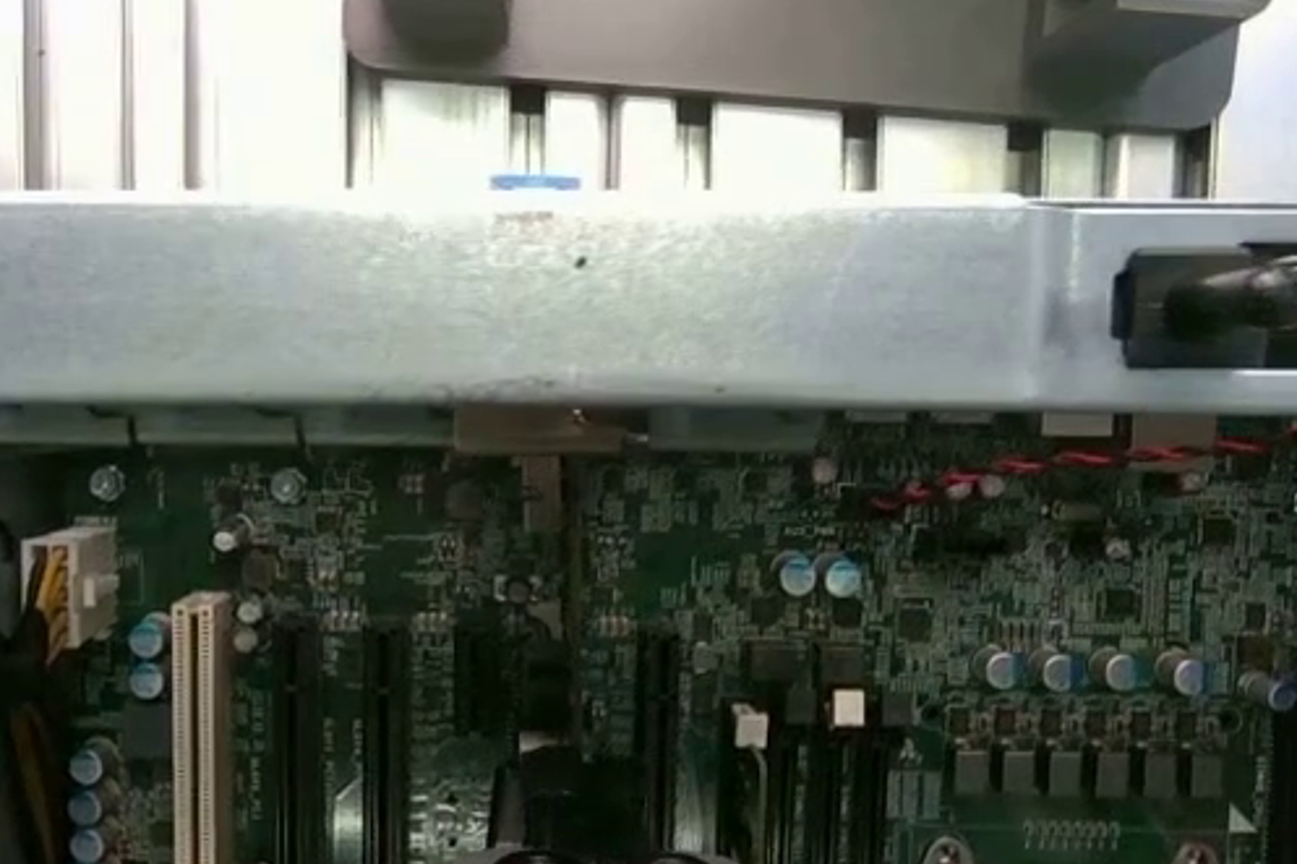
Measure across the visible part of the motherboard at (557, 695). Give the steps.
Physical span ~ 27.4 cm
Opposite edges: (82, 679), (1293, 720)
Apparent span = sqrt((1293 - 82)**2 + (720 - 679)**2) = 1212 px
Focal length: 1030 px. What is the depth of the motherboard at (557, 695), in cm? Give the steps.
Depth = focal length * physical span / apparent span = 1030 * 27.4 / 1212 = 23.3 cm
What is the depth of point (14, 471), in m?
0.225
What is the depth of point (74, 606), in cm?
21.2
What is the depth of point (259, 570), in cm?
23.2
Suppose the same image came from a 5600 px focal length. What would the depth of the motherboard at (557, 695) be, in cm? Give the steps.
Depth = focal length * physical span / apparent span = 5600 * 27.4 / 1212 = 126.6 cm
